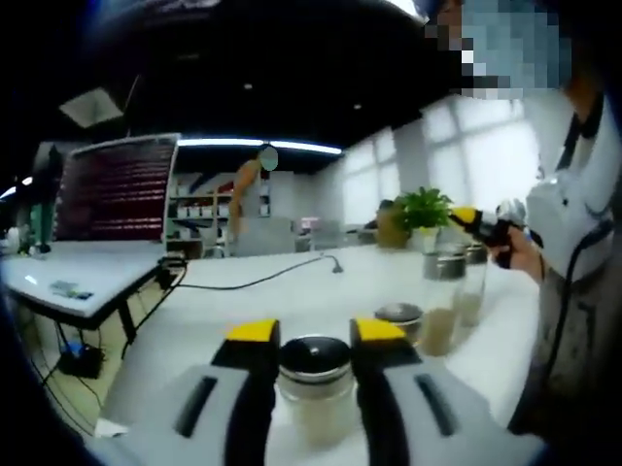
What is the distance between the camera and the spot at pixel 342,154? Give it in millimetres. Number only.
4700

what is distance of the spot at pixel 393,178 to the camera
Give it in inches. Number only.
131.4

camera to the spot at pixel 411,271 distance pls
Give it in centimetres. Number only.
60.8

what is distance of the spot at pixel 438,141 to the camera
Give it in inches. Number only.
92.5

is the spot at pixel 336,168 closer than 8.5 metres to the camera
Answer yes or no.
Yes.

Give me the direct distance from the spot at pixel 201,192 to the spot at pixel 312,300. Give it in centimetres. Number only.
532.2

